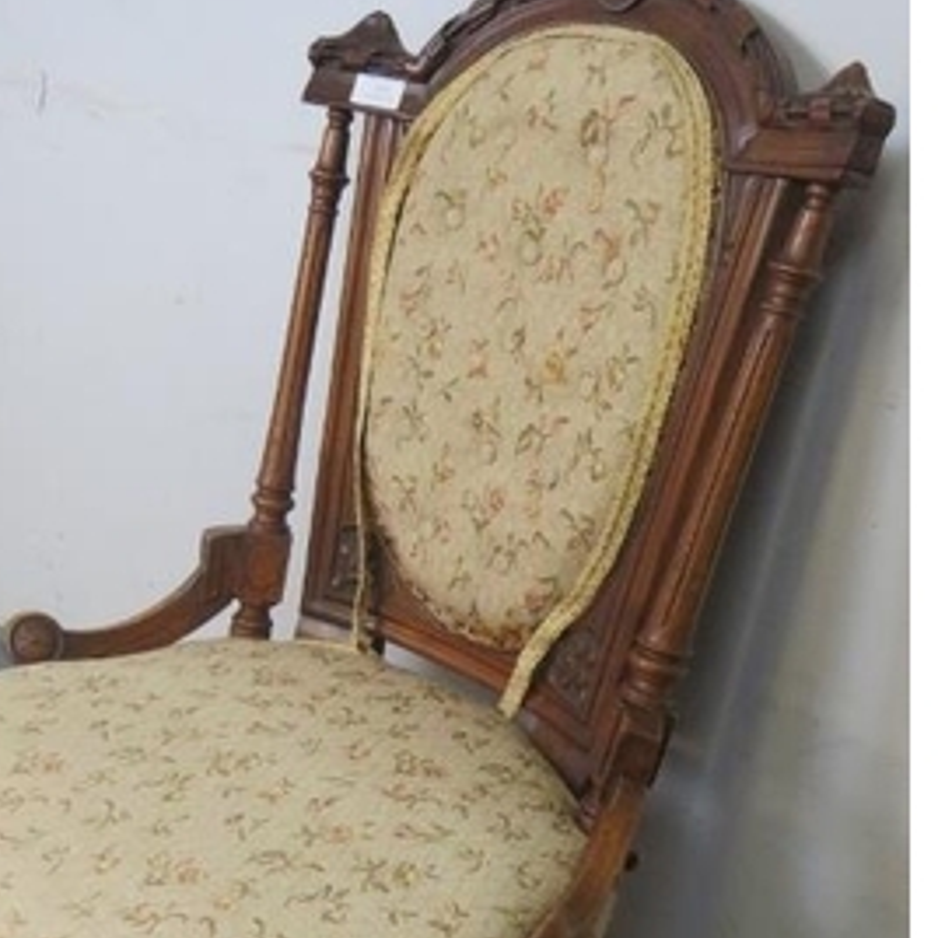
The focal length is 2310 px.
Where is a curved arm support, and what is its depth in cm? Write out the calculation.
Position in the image: (148, 621)
Endpoints: (15, 663), (246, 568)
Size in the image = √((246 − 15)² + (663 − 568)²) = 250 px
True size ≈ 19.3 cm
Depth = focal length × true size / size in the image = 2310 × 19.3 / 250 = 178.3 cm
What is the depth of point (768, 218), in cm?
145.2
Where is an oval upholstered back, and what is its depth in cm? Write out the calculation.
Position in the image: (533, 320)
Endpoints: (470, 635), (589, 26)
Size in the image = √((589 − 470)² + (635 − 26)²) = 621 px
True size ≈ 42.3 cm
Depth = focal length × true size / size in the image = 2310 × 42.3 / 621 = 157.3 cm
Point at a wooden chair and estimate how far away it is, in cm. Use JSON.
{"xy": [327, 799], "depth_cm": 153.6}
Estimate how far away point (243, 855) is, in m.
1.490
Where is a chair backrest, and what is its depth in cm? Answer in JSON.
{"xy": [561, 330], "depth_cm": 155.5}
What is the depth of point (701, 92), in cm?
147.3
